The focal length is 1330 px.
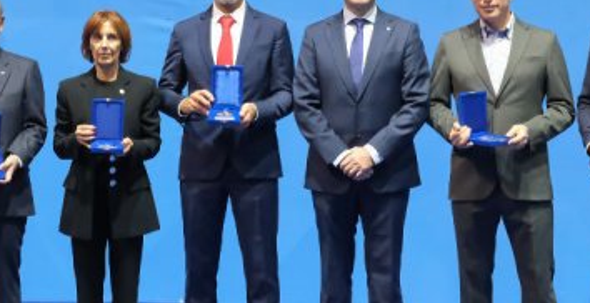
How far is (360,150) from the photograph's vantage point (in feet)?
16.0

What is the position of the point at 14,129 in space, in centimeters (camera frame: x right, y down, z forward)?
(-108, -9, 510)

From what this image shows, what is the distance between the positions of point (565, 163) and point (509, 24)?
6.61 ft

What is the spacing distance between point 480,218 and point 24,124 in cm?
180

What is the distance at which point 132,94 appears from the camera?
198 inches

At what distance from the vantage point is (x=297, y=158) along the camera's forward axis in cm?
692

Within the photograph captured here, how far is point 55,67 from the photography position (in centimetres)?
698

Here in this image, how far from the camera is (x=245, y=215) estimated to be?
5096 millimetres

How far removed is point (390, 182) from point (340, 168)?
198 millimetres

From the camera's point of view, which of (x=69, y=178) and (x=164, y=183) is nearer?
(x=69, y=178)

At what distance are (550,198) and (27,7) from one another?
10.6ft

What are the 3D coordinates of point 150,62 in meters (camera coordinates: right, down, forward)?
(-0.75, -0.47, 6.94)

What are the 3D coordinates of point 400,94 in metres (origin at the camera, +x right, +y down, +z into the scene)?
(0.40, -0.22, 5.03)

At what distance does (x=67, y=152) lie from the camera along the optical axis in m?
4.95

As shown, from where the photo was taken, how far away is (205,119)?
198 inches

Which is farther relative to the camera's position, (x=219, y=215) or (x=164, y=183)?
(x=164, y=183)

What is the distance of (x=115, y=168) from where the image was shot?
5.00m

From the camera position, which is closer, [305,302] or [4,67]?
[4,67]

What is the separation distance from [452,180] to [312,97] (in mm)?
616

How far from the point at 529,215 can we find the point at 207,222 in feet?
3.99

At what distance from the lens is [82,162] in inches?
197
